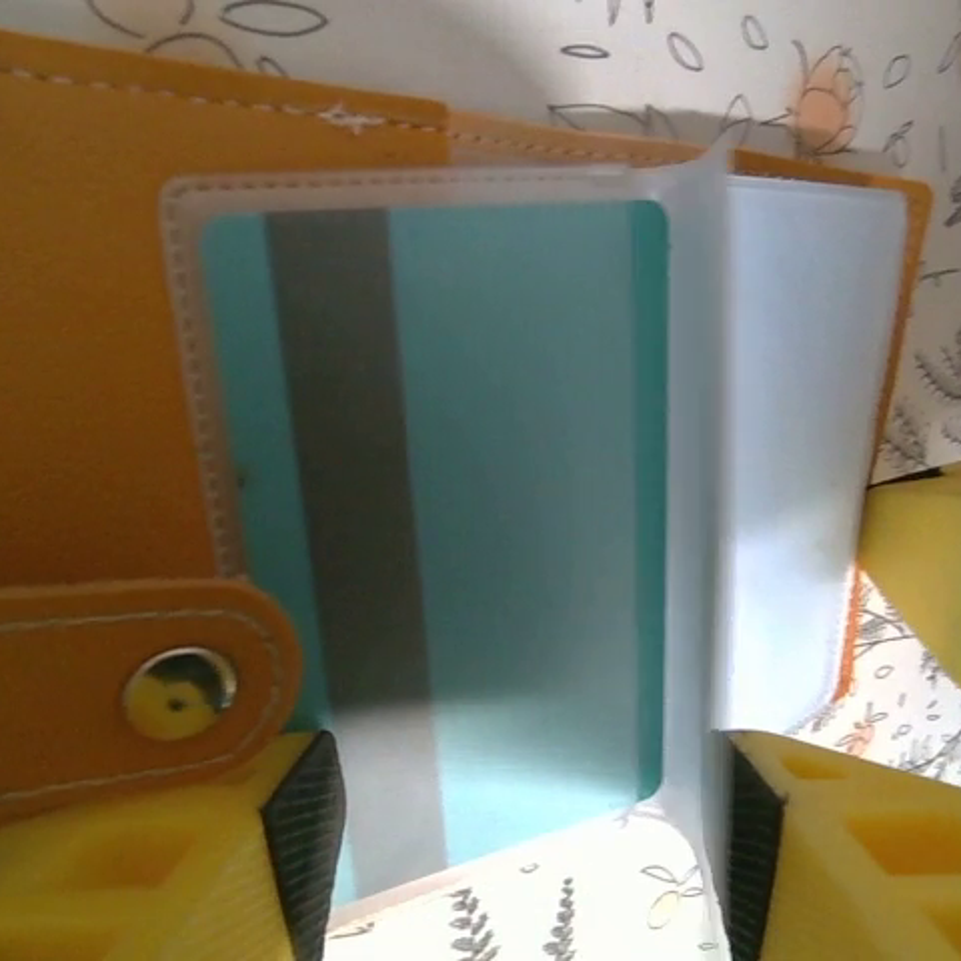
Is 17 mm more than the distance from the fingertips to the teal card seen at x=523, y=501?
Answer:
no
